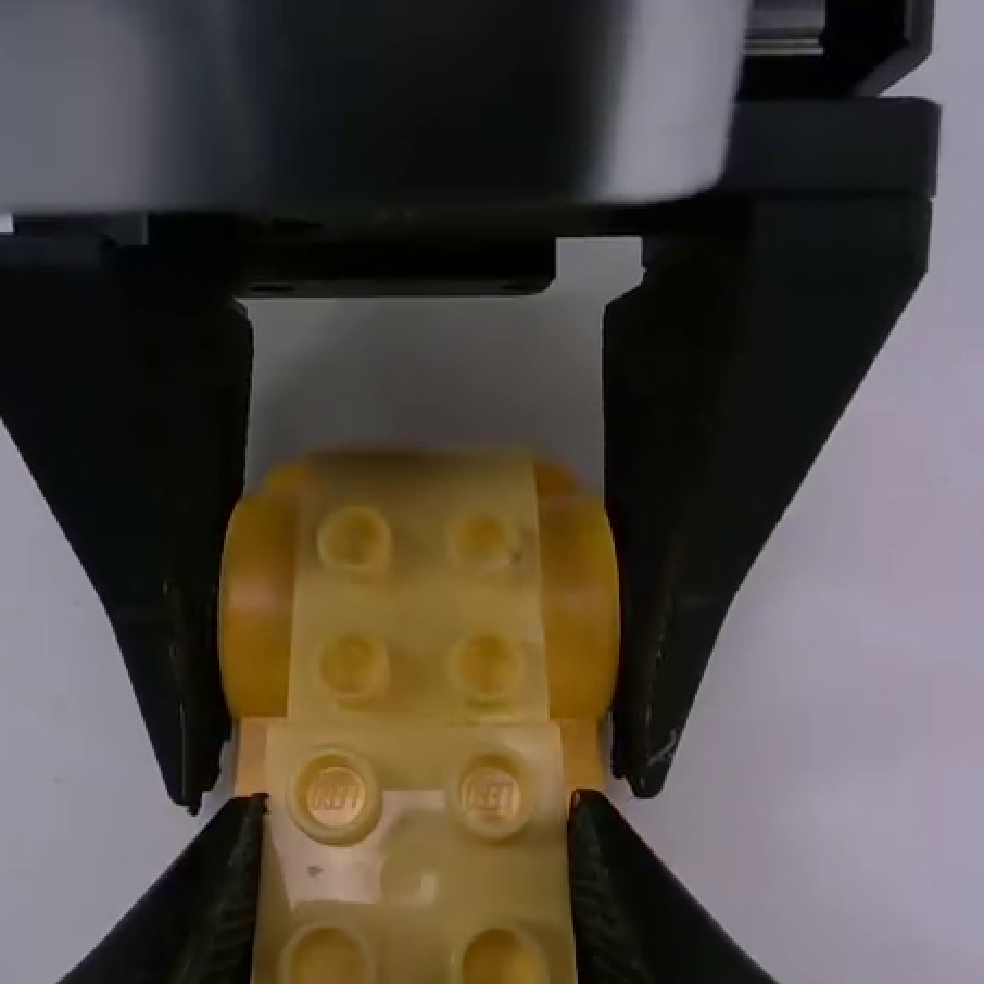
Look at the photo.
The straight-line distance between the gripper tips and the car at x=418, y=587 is 3.0 cm.
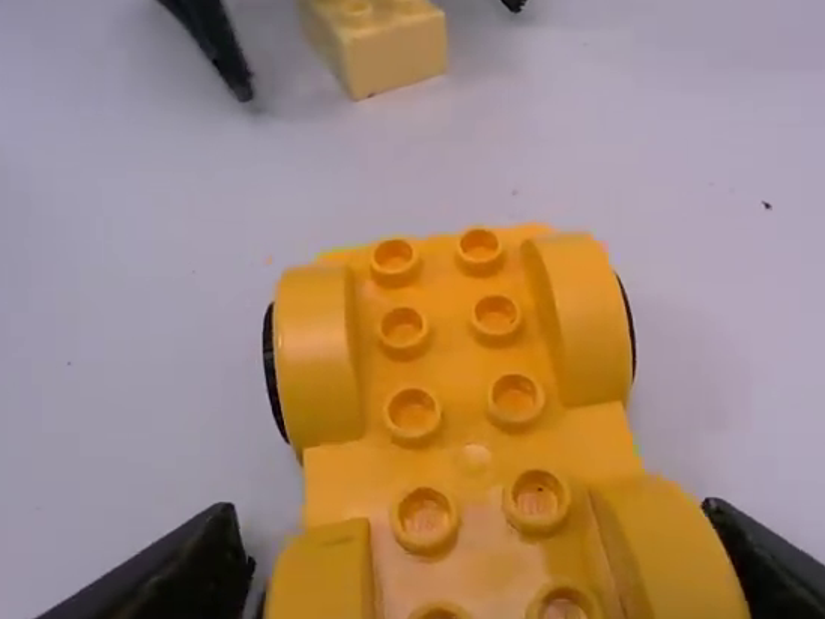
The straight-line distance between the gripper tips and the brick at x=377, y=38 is 13.8 cm.
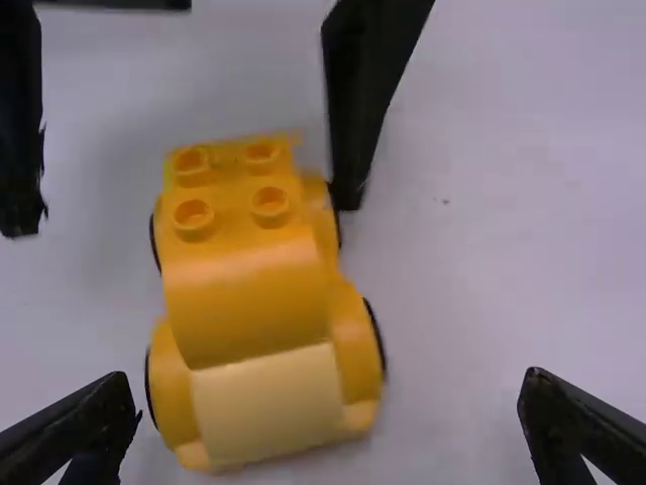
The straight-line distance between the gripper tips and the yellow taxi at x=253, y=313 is 2.9 cm.
